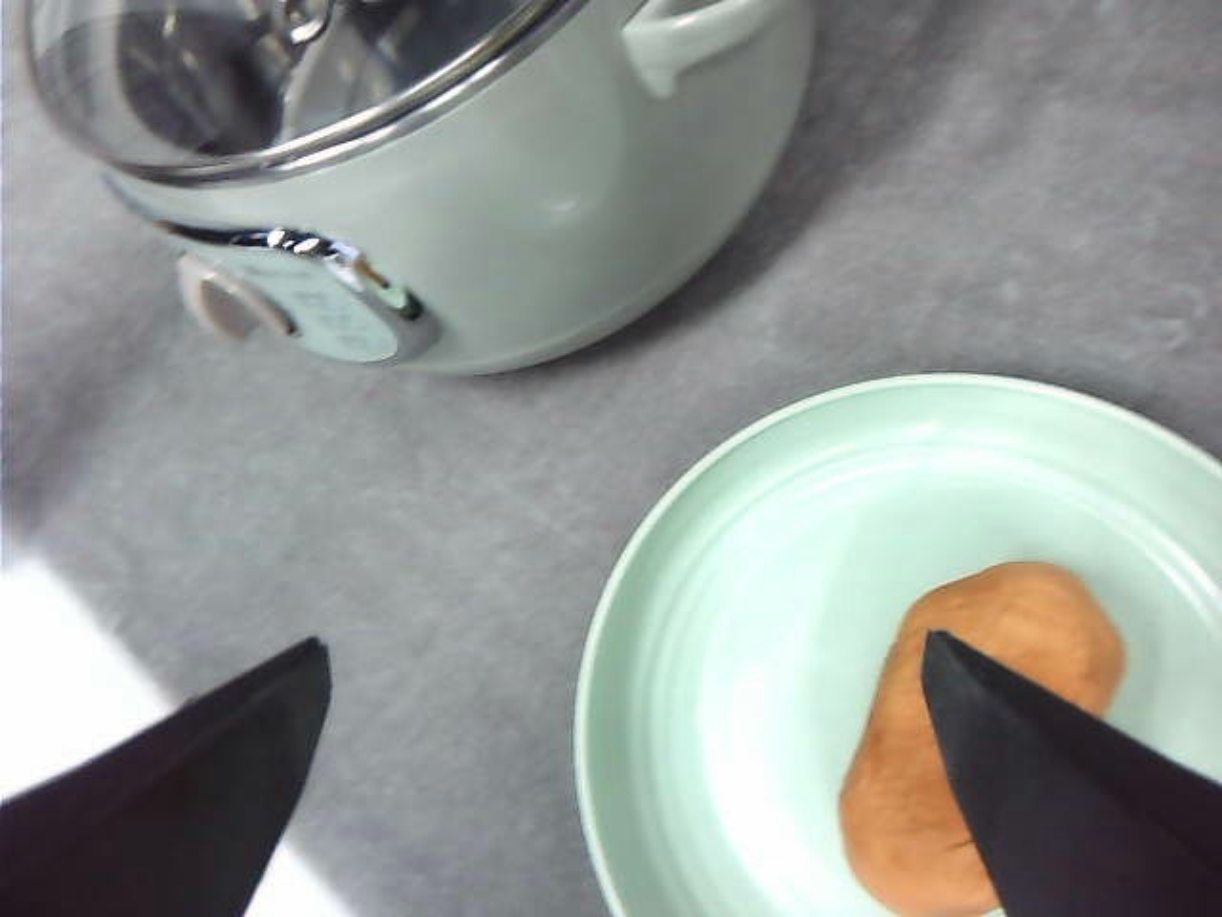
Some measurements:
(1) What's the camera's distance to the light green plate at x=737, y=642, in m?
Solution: 0.271
